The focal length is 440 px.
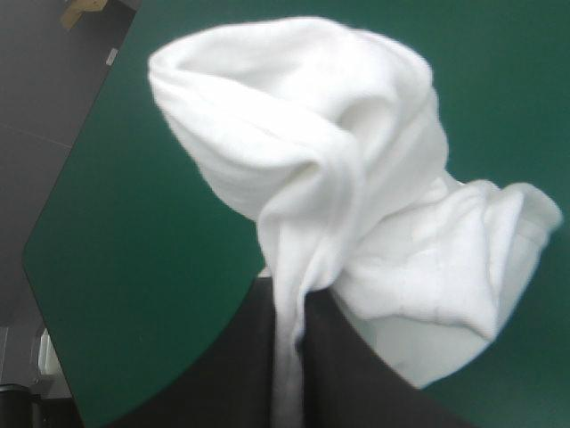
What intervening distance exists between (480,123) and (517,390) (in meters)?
0.158

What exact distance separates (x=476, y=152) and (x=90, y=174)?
0.545 meters

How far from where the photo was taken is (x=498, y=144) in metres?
0.276

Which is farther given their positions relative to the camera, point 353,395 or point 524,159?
point 524,159

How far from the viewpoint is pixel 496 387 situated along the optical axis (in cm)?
24.3

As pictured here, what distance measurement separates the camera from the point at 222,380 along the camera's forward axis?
72mm

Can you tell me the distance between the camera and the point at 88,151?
67.0 centimetres

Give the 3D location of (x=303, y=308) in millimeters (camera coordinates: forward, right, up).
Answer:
(100, 4, -26)

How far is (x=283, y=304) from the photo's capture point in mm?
97

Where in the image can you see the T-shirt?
(338,177)

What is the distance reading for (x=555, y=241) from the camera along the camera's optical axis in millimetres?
241

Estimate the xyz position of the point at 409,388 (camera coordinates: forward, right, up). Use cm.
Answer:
(7.0, 2.0, -3.1)

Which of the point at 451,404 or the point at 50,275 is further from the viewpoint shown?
the point at 50,275

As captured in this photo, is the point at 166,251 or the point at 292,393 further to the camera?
the point at 166,251

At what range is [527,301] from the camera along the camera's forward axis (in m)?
0.244

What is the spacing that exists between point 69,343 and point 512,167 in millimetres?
539

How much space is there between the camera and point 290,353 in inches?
3.78

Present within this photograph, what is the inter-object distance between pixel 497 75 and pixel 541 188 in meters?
0.082
